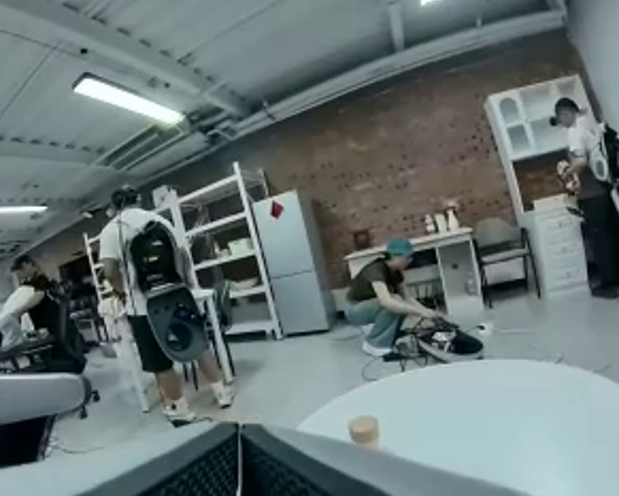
> What's the z-distance of the point at (237, 262) from the camera (cm)? A rough figure will do. Return JSON.
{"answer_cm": 400}
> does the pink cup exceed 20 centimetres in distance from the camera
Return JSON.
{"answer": null}
> I'm trying to figure out if the point at (205, 282) or the point at (147, 54) is closer to the camera. Which? Return JSON.
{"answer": "point at (147, 54)"}
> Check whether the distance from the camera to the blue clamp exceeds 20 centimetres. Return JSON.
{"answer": null}
> Give a pixel on a small tan-topped container, and its distance along the optical axis in cm. Return JSON.
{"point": [364, 426], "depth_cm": 29}
